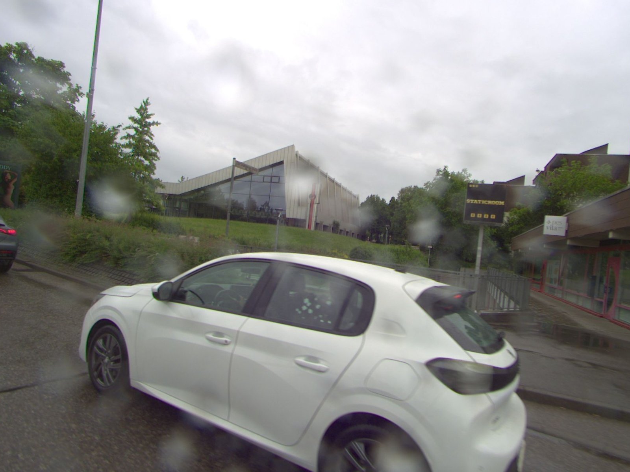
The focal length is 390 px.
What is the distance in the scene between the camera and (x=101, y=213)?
1558 centimetres

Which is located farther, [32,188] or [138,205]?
[138,205]

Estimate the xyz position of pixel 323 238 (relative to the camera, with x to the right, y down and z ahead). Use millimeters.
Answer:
(1150, 327, 52818)

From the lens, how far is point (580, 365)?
6577mm

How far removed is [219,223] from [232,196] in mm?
49673

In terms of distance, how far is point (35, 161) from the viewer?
1343 centimetres

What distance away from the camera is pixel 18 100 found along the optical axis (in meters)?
23.2

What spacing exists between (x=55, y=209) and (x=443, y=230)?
38.0 m

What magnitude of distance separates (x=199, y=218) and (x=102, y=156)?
47006 millimetres

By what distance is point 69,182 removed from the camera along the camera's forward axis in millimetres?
15967

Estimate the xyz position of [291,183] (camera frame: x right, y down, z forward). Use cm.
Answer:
(-383, -837, 6443)

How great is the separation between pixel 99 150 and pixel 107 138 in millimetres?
494

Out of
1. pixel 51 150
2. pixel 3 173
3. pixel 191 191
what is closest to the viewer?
pixel 51 150

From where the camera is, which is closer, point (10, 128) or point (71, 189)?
point (71, 189)

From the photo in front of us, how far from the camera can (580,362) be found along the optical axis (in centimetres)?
673

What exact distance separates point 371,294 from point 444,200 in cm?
4319

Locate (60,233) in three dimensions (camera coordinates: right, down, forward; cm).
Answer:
(-676, -7, 1044)

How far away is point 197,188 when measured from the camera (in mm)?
70264

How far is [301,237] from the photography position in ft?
170

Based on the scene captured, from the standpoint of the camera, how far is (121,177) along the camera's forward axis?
14948 mm

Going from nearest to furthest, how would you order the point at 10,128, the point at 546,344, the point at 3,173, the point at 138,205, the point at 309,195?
the point at 546,344 < the point at 3,173 < the point at 10,128 < the point at 138,205 < the point at 309,195

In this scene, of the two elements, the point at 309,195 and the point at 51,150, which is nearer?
the point at 51,150

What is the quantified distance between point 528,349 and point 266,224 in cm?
5169
